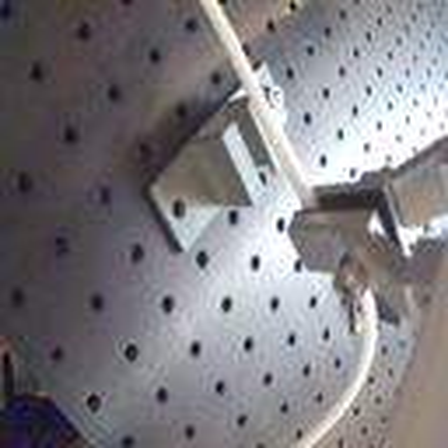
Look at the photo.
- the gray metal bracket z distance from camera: 16.0 cm
